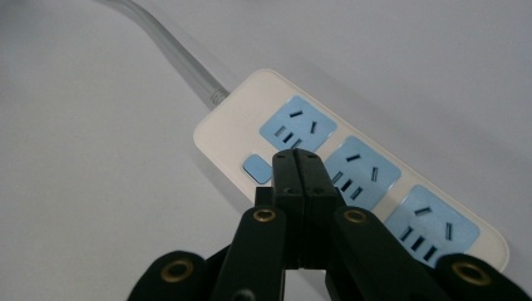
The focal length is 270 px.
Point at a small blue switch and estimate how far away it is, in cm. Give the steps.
Location: (255, 166)
Edge pixels: (251, 176), (265, 162)
Size in pixels = sqrt((265 - 251)^2 + (176 - 162)^2) = 20 px
Actual size ≈ 1.1 cm
Distance = focal length * actual size / size in pixels = 270 * 1.1 / 20 = 14.8 cm
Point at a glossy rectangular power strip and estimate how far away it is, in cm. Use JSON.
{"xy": [269, 119], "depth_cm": 16.3}
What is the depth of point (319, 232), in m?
0.079
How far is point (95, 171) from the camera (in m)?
0.206
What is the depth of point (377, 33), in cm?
20.6
